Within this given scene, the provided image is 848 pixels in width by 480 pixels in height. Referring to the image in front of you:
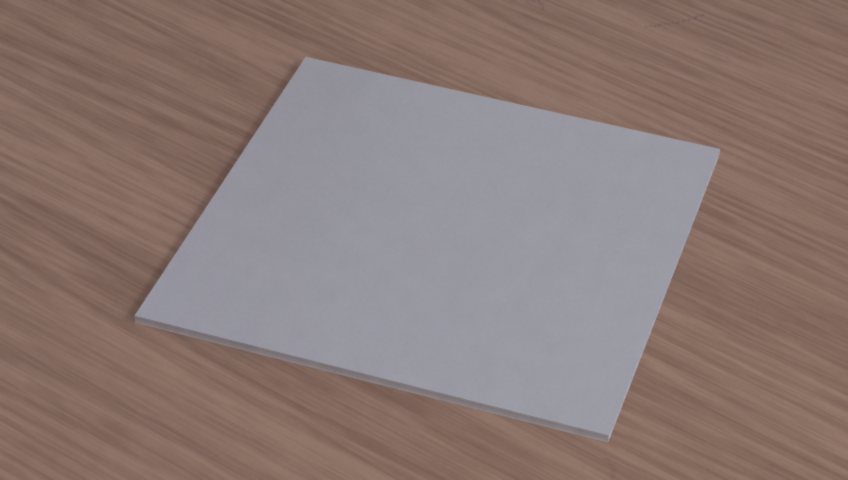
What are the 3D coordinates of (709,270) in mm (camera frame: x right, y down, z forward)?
(63, 7, 516)

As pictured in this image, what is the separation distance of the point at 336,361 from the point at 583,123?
0.103 m

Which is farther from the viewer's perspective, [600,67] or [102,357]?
[600,67]

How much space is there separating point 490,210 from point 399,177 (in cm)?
2.3

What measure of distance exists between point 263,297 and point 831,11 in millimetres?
185

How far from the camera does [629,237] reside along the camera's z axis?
520 millimetres

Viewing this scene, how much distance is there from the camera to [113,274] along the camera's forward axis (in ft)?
1.660

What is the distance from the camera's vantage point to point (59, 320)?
494 millimetres

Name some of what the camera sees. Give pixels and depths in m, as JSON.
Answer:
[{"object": "tile", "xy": [441, 246], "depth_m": 0.515}]

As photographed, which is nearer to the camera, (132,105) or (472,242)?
(472,242)

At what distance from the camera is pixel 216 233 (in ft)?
1.690

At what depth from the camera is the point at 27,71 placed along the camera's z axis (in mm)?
564

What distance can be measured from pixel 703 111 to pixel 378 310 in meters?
0.111

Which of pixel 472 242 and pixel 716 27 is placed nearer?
pixel 472 242

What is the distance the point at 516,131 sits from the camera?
0.550 meters

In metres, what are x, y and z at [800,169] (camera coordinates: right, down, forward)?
(0.088, -0.016, 0.546)

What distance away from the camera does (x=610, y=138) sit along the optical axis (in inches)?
21.61

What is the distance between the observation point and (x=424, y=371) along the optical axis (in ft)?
1.584
